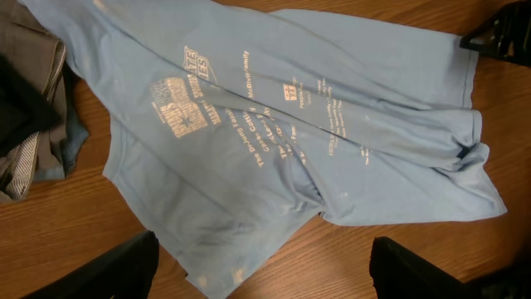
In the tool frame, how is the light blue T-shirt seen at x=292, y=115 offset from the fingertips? 40 millimetres to the right, 63 millimetres down, 329 millimetres forward
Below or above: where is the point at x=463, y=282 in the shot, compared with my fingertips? below
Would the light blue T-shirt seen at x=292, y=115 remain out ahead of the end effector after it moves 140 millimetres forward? yes
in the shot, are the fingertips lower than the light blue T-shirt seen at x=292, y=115 yes
